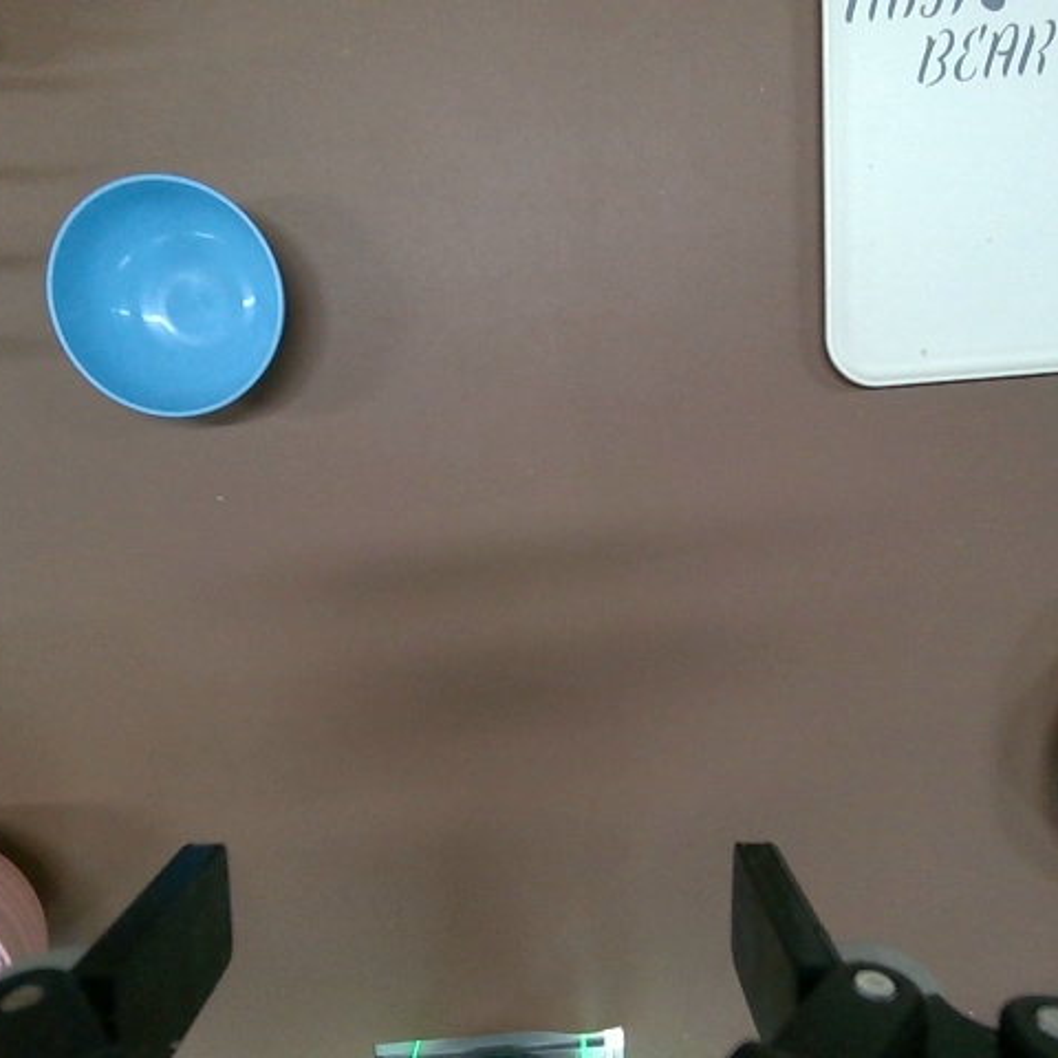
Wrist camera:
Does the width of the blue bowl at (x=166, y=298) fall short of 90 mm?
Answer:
no
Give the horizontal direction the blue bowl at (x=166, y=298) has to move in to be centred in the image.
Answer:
right
